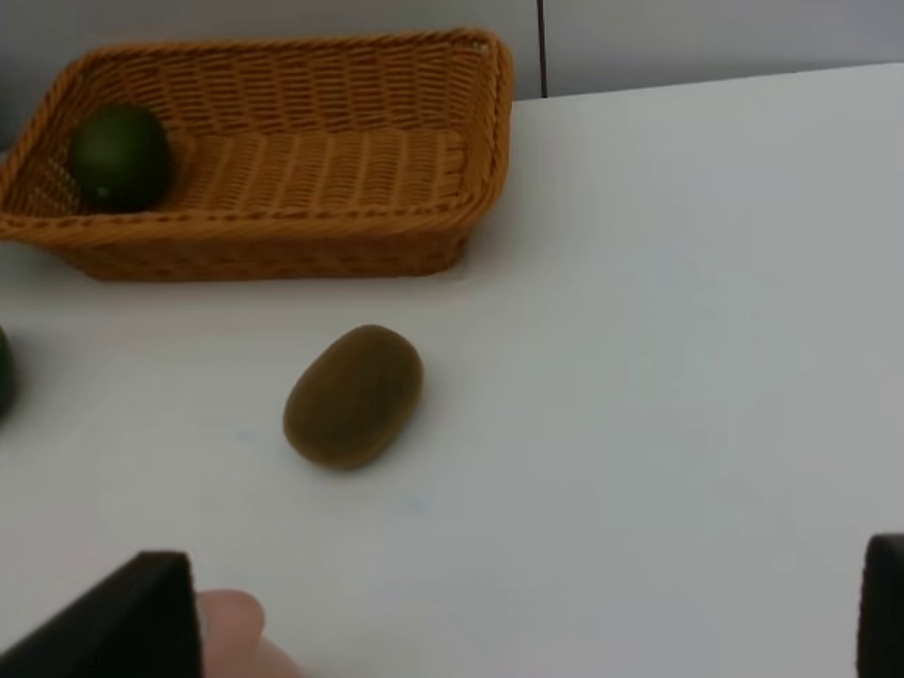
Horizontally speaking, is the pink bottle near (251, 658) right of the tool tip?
no
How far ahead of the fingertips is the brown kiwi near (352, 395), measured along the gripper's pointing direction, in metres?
I'd say 0.314 m.
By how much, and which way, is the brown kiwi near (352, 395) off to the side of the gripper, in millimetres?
Maybe 65 mm to the left.
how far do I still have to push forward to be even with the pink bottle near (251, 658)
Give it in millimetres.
Approx. 179 mm.
